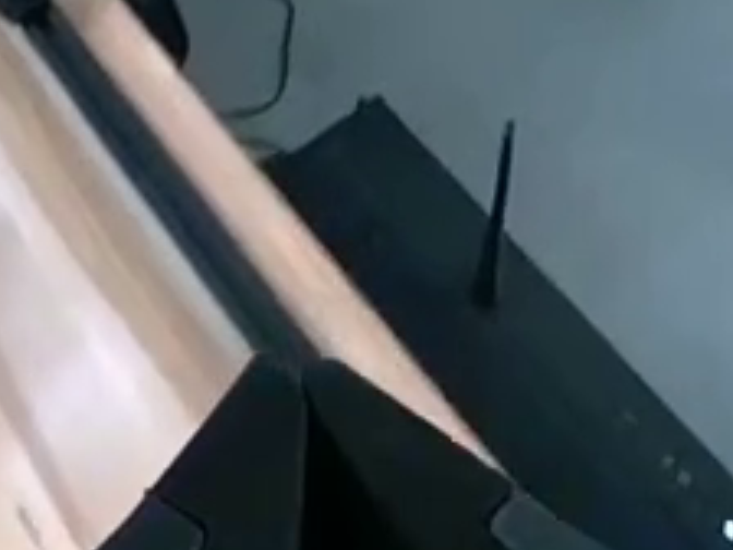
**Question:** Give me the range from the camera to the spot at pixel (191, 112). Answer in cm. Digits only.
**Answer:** 45.9

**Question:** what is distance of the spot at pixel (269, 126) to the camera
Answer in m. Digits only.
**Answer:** 1.454

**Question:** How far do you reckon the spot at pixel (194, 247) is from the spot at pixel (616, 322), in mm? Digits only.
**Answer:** 950

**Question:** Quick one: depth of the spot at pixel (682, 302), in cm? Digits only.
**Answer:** 131.1

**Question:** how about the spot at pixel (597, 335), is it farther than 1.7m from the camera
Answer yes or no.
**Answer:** No.

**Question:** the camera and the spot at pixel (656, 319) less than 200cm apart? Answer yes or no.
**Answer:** Yes.

